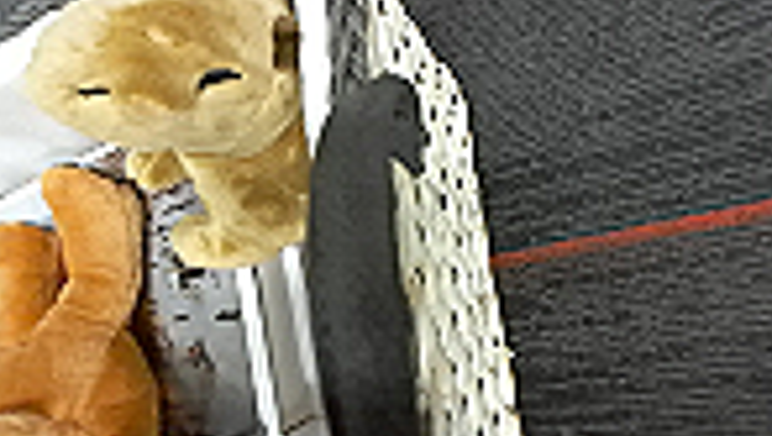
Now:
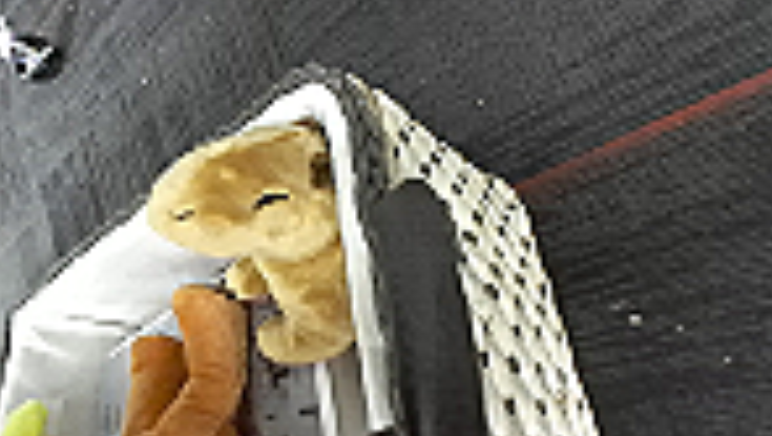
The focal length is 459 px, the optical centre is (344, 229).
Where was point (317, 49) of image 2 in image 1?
hidden
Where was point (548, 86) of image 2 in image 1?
[562, 136]
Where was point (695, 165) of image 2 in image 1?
[739, 285]
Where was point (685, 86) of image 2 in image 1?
[744, 178]
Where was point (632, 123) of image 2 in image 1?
[665, 210]
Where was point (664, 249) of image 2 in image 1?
[677, 387]
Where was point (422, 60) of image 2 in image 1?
hidden
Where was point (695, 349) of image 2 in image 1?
out of view
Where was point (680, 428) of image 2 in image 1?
out of view
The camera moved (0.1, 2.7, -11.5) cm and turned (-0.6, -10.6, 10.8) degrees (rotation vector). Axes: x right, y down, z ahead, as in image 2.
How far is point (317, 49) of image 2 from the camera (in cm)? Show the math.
In image 1: hidden, so can't triangulate
Depth by eye ≈ 46.9 cm
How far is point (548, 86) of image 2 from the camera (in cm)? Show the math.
In image 1: (562, 136)
Lens distortion: small
With the camera's turn undone = (562, 136) rotated by (0.6, 10.6, -10.8) degrees = (652, 68)
Disparity in x = 652 − 548 = 104 px
Pixels from centre = 652 − 344 = 308 px
Depth = (focal length × move right − pixels from centre × move ahead) / disparity = (459 × 0.1 − 308 × (-11.5)) / 104 = (45.9 − (-3542)) / 104 = 3587.9 / 104 = 34.5 cm
